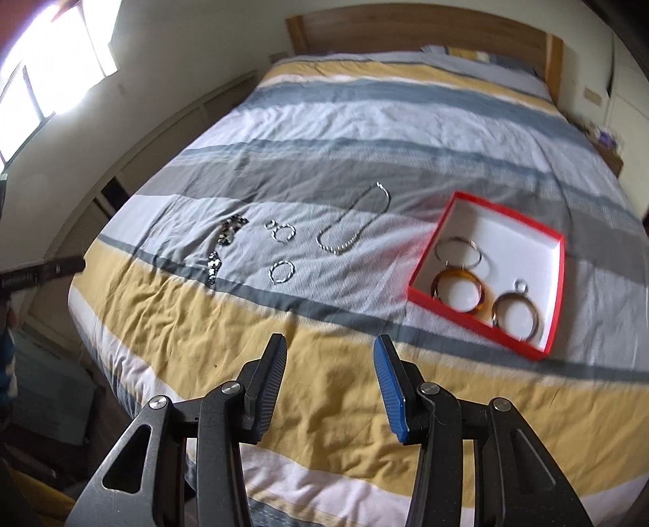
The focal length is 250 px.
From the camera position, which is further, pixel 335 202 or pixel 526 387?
pixel 335 202

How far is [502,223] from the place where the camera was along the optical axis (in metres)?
0.33

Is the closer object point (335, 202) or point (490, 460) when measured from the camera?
point (490, 460)

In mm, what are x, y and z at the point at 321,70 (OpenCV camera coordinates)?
(-49, -1122, 1018)

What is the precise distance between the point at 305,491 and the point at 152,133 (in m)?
1.73

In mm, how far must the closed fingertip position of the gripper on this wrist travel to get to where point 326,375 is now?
161

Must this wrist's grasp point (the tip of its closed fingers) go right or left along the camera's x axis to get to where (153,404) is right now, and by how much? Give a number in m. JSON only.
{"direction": "left", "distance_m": 0.061}

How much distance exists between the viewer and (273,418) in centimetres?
24.7

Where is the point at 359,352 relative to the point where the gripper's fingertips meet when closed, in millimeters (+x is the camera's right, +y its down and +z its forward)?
(33, 52, 154)

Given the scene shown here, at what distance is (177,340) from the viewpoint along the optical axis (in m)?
0.33

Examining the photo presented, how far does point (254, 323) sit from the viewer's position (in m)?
0.33

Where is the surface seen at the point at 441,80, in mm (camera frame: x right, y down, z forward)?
(518, -916, 816)

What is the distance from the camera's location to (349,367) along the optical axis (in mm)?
274

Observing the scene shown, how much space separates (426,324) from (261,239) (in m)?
0.29

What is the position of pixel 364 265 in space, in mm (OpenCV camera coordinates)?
(47, -15, 347)

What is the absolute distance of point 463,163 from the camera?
0.44m

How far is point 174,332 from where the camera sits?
338mm

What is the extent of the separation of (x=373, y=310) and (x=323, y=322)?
0.07 meters

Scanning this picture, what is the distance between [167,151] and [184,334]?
4.844 ft

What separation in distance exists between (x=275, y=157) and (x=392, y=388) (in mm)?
617

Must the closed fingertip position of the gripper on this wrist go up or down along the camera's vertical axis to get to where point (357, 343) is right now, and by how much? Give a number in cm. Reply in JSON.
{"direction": "down", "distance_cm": 4.2}

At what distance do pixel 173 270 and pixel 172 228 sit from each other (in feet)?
0.44

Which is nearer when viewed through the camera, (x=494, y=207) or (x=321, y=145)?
(x=494, y=207)

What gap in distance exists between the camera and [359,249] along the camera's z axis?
0.36 meters

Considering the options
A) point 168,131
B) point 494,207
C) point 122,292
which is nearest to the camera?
point 494,207

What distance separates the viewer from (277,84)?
1.03m

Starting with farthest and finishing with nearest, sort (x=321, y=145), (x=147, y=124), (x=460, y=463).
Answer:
(x=147, y=124)
(x=321, y=145)
(x=460, y=463)
